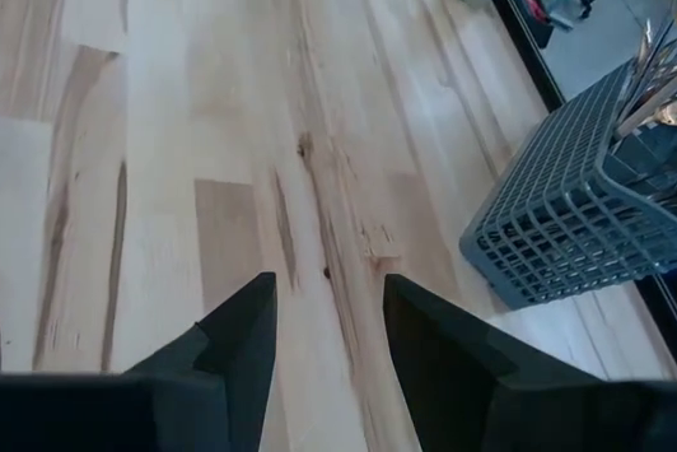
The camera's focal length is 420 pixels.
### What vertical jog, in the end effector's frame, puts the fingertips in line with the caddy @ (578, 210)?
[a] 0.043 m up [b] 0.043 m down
b

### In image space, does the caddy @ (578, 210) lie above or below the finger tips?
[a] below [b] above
b

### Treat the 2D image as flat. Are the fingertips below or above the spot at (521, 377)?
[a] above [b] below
a

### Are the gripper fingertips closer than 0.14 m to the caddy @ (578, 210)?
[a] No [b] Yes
a

